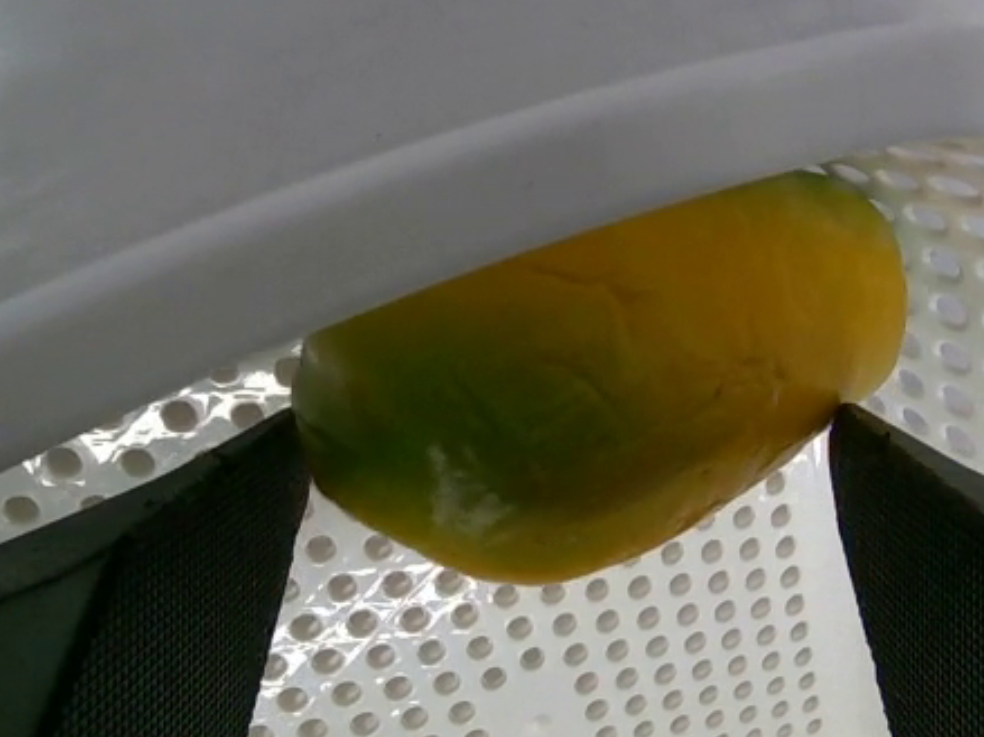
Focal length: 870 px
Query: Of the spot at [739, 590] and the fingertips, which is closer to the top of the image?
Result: the fingertips
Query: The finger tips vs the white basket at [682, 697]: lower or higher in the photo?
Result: higher
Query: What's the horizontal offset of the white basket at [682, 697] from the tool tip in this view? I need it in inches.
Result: right by 1.4 in
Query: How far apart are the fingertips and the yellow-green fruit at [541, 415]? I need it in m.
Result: 0.029 m
